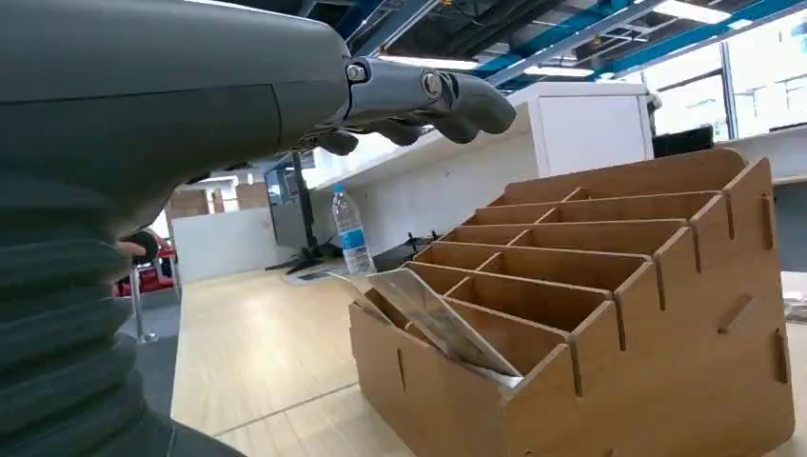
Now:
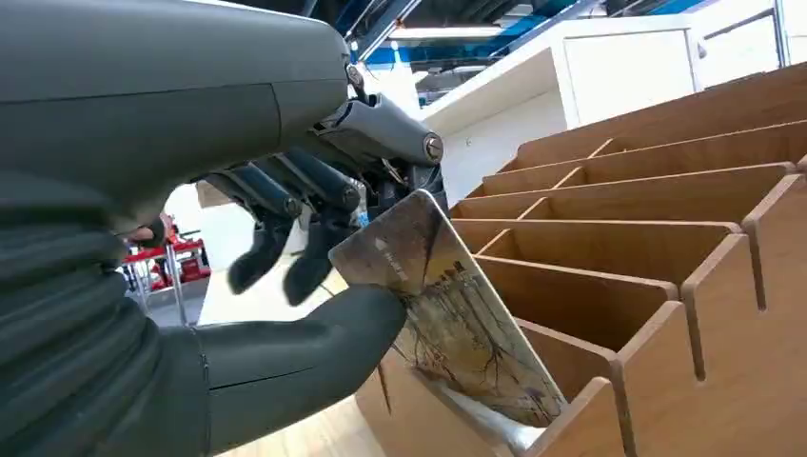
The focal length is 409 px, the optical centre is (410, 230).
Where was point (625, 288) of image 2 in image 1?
[581, 294]
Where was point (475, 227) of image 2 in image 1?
[472, 250]
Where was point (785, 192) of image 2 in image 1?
[679, 238]
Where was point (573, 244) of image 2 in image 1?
[546, 265]
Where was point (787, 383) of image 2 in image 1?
[677, 358]
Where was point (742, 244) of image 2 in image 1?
[651, 268]
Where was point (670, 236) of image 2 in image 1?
[611, 262]
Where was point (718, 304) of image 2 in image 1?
[636, 304]
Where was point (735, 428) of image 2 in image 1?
[644, 384]
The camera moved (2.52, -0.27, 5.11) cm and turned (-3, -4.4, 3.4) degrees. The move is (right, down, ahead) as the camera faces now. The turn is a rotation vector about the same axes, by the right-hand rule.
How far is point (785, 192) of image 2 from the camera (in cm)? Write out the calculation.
In image 1: (679, 238)
Lens distortion: small
With the camera's turn undone = (679, 238) rotated by (3, 4.4, -3.4) degrees = (726, 199)
Disparity in x = 726 - 785 = -59 px
Pixels from centre = 726 - 410 = 316 px
Depth = (focal length * move right - pixels from centre * move ahead) / disparity = (409 * 2.52 - 316 * 5.11) / (-59) = (1030.68 - 1614.76) / (-59) = -584.08 / (-59) = 9.9 cm
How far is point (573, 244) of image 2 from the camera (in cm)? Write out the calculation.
In image 1: (546, 265)
Lens distortion: small
With the camera's turn undone = (546, 265) rotated by (3, 4.4, -3.4) degrees = (583, 235)
Disparity in x = 583 - 573 = 10 px
Pixels from centre = 583 - 410 = 173 px
Depth = (focal length * move right - pixels from centre * move ahead) / disparity = (409 * 2.52 - 173 * 5.11) / 10 = (1030.68 - 884.03) / 10 = 146.65 / 10 = 14.7 cm
